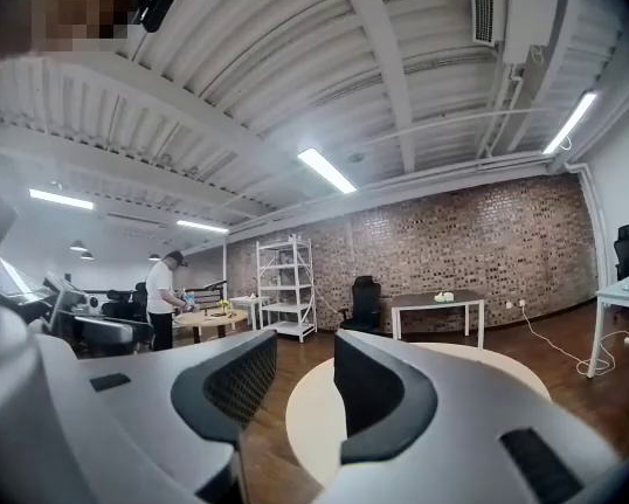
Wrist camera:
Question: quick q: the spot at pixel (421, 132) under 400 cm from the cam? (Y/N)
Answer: Y.

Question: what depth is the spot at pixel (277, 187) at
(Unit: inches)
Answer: 126.6 in.

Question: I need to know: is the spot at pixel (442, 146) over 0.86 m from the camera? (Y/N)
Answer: Y.

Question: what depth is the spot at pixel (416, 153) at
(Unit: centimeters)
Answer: 232.1 cm.

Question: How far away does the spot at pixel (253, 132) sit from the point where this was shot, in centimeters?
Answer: 177.3 cm.

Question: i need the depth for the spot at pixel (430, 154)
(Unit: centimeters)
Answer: 232.7 cm.

